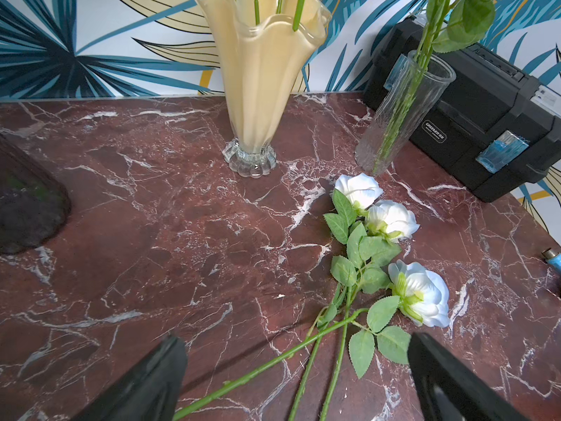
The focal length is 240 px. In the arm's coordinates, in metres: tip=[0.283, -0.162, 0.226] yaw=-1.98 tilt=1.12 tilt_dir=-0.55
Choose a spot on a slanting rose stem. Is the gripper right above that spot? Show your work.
Slanting rose stem: at (242, 380)
Where the gripper would land: (244, 375)
Gap right in the picture ≈ -0.001 m
Gap up in the picture ≈ -0.005 m
Picture right, in the arm's axes = (cos(yaw), sin(yaw)) = (cos(-1.98), sin(-1.98)) = (-0.398, -0.917)
Picture up, in the arm's axes = (-sin(yaw), cos(yaw)) = (0.917, -0.398)
Move = gap right · picture right + gap up · picture up = -0.001 · (-0.398, -0.917) + (-0.005) · (0.917, -0.398) = (-0.004, 0.003) m
Target = tip + move = (0.283, -0.162) + (-0.004, 0.003) = (0.279, -0.159) m
Length of the move = √((-0.004)² + 0.003²) = 0.005 m
Lined up (within 0.02 m)? 0.005 < 0.02, so yes
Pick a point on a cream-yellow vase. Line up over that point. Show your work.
Cream-yellow vase: at (265, 51)
Where the gripper would land: (244, 375)
Gap right in the picture ≈ -0.031 m (as if seen from straight overhead; perspective puts the point's pixel right of the landing spot)
Gap up in the picture ≈ 0.246 m
Picture right, in the arm's axes = (cos(yaw), sin(yaw)) = (cos(-1.98), sin(-1.98)) = (-0.398, -0.917)
Picture up, in the arm's axes = (-sin(yaw), cos(yaw)) = (0.917, -0.398)
Move = gap right · picture right + gap up · picture up = -0.031 · (-0.398, -0.917) + 0.246 · (0.917, -0.398) = (0.238, -0.069) m
Target = tip + move = (0.283, -0.162) + (0.238, -0.069) = (0.521, -0.231) m
Length of the move = √(0.238² + (-0.069)²) = 0.248 m
Lined up before the move (within 0.02 m)? 0.248 ≥ 0.02, so no
